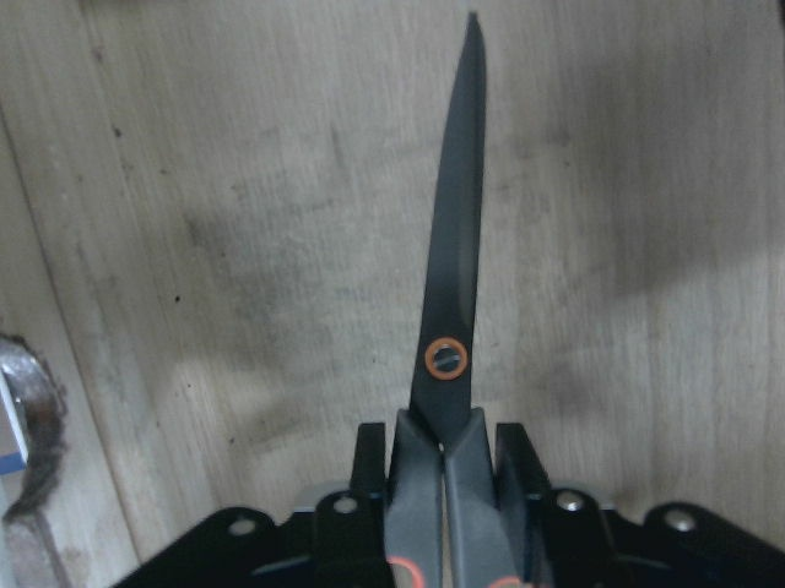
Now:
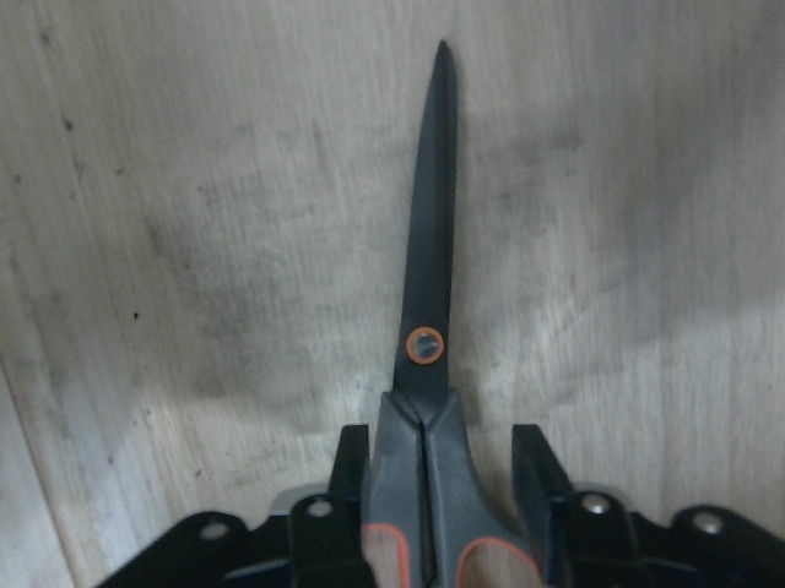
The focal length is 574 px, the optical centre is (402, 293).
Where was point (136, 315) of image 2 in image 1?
[177, 299]
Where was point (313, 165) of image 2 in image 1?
[331, 163]
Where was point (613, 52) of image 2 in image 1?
[598, 57]
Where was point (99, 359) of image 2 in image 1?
[147, 336]
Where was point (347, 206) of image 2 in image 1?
[362, 199]
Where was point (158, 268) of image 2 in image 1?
[196, 257]
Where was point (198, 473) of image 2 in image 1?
[231, 441]
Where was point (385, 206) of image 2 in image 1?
[396, 198]
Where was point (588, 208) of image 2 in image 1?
[578, 197]
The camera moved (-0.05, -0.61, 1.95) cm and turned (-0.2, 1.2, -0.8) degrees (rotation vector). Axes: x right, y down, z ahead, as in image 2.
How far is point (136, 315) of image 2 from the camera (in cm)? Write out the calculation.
Same point in image 1: (177, 299)
Lens distortion: small
Corrected for the turn = (177, 299) rotated by (0.2, -1.2, 0.8) degrees = (163, 294)
Parallax in x = 163 - 136 = 27 px
Pixels from centre = 163 - 402 = -239 px
Depth = (focal length * move right - pixels from centre * move ahead) / parallax = (574 * (-0.05) - (-239) * 1.95) / 27 = (-28.7 - (-466.05)) / 27 = 437.35 / 27 = 16.2 cm
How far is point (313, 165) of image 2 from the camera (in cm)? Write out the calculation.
Same point in image 1: (331, 163)
Lens distortion: small
Corrected for the turn = (331, 163) rotated by (0.2, -1.2, 0.8) degrees = (321, 159)
Parallax in x = 321 - 313 = 8 px, too small to triangulate
Depth by eye: about 15.6 cm
